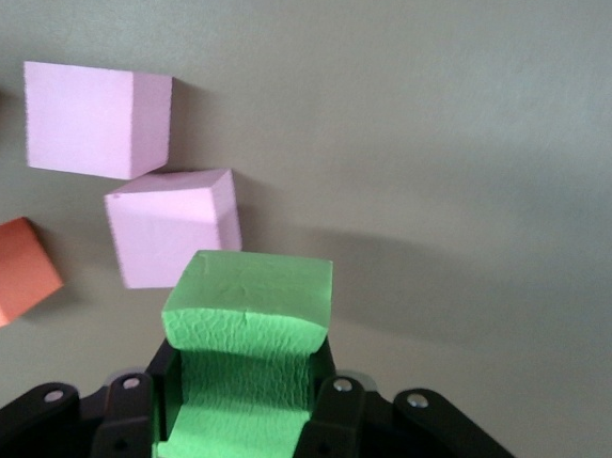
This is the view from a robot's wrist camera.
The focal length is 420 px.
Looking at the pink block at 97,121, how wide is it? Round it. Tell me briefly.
Looks like 6 cm.

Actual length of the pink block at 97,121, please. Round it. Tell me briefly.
About 8 cm, I think.

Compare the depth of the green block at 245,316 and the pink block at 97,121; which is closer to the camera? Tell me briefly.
The green block.

